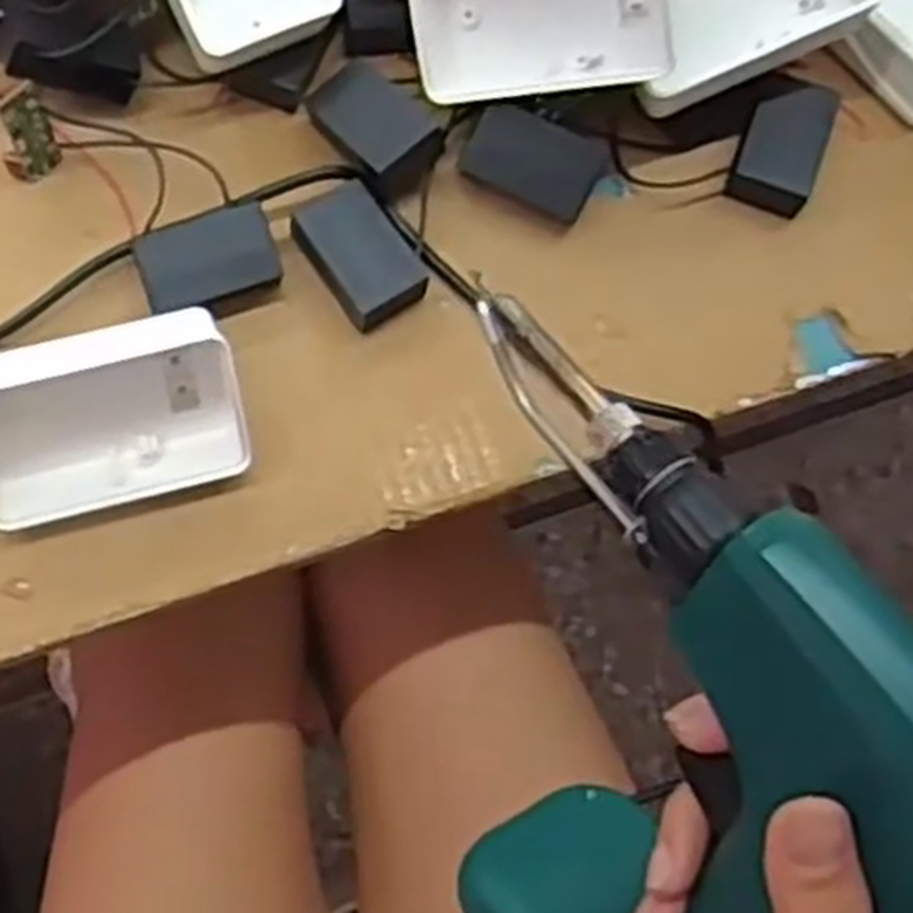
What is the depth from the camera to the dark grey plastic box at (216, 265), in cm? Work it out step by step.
Opposite edges: (142, 287), (274, 242)
Physical size across the view: about 5.0 cm
Apparent size = sqrt((274 - 142)^2 + (287 - 242)^2) = 139 px
Focal length: about 1280 px
Depth = focal length * physical size / apparent size = 1280 * 5.0 / 139 = 46.0 cm
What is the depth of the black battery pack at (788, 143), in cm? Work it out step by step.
Opposite edges: (806, 84), (762, 211)
Physical size across the view: about 5.1 cm
Apparent size = sqrt((806 - 762)^2 + (211 - 84)^2) = 134 px
Depth = focal length * physical size / apparent size = 1280 * 5.1 / 134 = 48.7 cm
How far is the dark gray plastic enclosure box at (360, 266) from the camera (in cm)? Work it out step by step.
Opposite edges: (320, 195), (401, 312)
Physical size across the view: about 5.2 cm
Apparent size = sqrt((401 - 320)^2 + (312 - 195)^2) = 142 px
Depth = focal length * physical size / apparent size = 1280 * 5.2 / 142 = 46.9 cm
